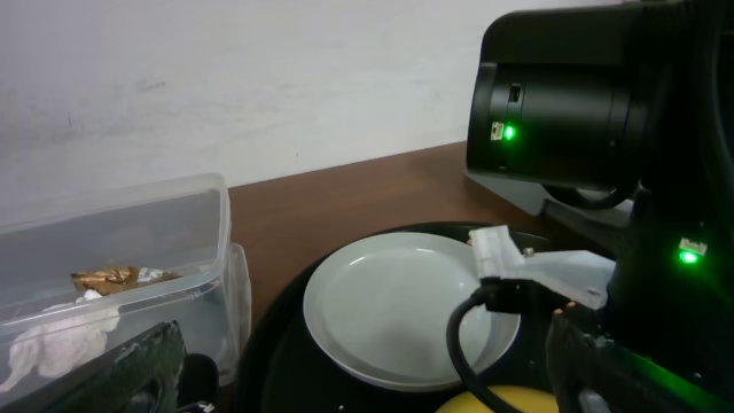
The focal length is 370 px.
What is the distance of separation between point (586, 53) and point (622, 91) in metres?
0.017

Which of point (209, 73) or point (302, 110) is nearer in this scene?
point (209, 73)

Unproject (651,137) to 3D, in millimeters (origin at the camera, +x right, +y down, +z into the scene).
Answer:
(88, -22, 114)

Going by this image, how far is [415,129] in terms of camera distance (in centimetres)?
68.9

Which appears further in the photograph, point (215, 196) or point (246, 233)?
point (246, 233)

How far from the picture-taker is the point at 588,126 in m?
0.120

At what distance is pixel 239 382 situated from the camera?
268 mm

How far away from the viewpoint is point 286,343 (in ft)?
1.037

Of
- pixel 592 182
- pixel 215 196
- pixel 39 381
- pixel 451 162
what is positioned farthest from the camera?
pixel 451 162

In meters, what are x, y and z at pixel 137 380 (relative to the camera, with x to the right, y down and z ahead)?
(-0.048, 0.036, 0.076)

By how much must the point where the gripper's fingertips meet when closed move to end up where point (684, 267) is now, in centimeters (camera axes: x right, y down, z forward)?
(10.6, -1.4, 2.8)

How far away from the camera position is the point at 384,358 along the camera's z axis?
299mm

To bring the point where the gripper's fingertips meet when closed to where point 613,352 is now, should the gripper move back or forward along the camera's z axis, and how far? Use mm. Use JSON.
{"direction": "back", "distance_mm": 23}

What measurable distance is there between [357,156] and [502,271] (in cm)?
48.4

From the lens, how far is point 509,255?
21.6 cm

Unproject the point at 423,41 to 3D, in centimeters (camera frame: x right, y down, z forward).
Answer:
(9.3, -27.8, 62.4)

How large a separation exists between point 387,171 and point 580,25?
1.669 feet

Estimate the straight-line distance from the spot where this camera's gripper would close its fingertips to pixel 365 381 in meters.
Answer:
0.212

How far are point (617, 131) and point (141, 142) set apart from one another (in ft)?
1.903

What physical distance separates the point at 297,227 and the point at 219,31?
0.291m

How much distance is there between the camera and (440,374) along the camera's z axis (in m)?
0.283

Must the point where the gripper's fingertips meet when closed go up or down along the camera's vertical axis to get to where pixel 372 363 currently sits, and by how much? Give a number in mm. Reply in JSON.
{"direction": "down", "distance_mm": 90}

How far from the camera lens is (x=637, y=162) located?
0.118m

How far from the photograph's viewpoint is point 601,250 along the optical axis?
1.311 feet

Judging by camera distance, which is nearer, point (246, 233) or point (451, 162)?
point (246, 233)

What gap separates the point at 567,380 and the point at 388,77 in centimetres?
60.0

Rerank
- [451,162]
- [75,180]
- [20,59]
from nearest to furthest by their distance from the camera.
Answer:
[20,59] → [75,180] → [451,162]
